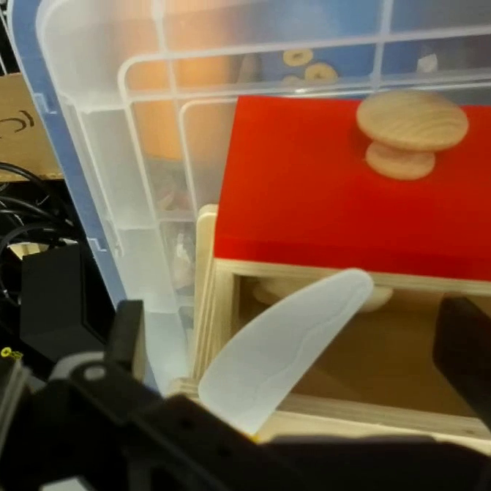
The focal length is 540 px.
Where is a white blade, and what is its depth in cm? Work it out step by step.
Location: (271, 352)
Opposite edges: (258, 316), (313, 362)
Span in the image = √((313 - 258)² + (362 - 316)²) = 72 px
Actual span ≈ 2.2 cm
Depth = focal length × actual span / span in the image = 540 × 2.2 / 72 = 16.5 cm
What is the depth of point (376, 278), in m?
0.153
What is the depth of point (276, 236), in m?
0.156
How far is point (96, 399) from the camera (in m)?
0.103
